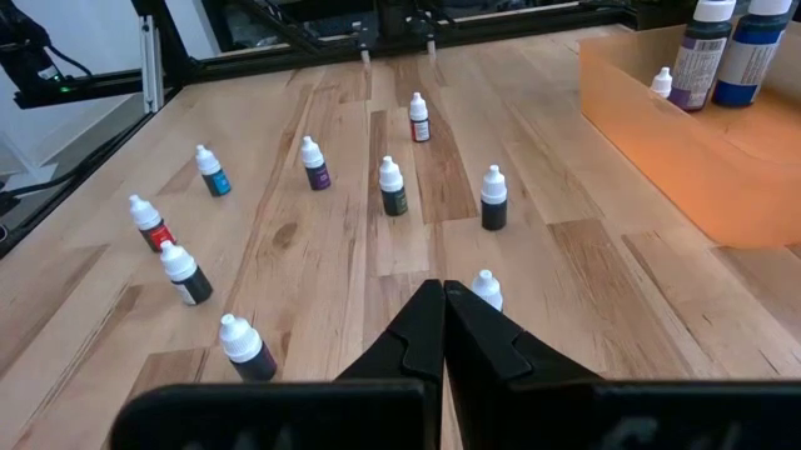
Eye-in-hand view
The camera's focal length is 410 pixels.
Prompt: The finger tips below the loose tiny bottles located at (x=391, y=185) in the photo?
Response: Yes.

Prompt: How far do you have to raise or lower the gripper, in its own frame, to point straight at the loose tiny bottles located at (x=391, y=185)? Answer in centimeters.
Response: 2.4 cm down.

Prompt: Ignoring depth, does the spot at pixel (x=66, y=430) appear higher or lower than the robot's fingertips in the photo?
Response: Lower.

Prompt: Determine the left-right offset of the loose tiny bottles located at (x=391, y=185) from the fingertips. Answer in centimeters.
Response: 1.9 cm left.

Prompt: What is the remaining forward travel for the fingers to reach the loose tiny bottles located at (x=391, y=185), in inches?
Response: 8.1 in.

